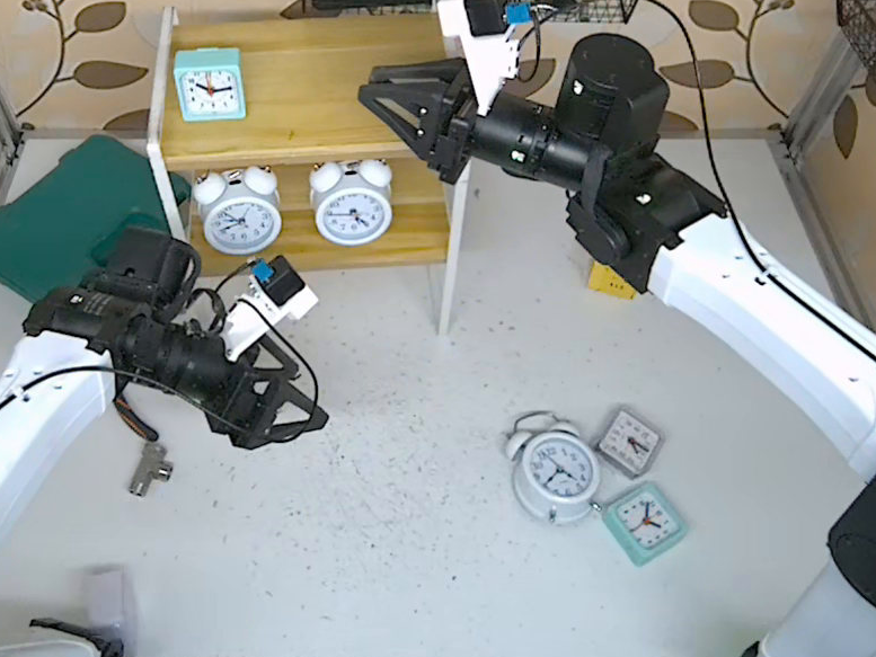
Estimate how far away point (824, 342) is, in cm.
49.5
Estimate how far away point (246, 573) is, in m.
0.84
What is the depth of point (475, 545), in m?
0.86
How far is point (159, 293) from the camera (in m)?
0.66
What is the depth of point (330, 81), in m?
0.82
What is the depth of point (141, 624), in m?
0.82
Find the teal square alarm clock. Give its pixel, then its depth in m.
(212, 81), 0.758 m
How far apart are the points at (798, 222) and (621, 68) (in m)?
0.72
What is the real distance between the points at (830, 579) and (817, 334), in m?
0.18
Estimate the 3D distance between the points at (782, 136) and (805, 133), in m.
0.03
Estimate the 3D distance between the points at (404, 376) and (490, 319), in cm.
13.5
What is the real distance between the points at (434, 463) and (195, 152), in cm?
43.3
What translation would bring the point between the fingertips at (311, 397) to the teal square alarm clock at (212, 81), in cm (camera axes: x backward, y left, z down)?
1.3, 9.0, -29.1
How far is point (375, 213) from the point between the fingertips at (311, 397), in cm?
20.9
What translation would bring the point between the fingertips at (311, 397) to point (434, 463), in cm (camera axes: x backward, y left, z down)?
-14.2, -12.8, 10.4
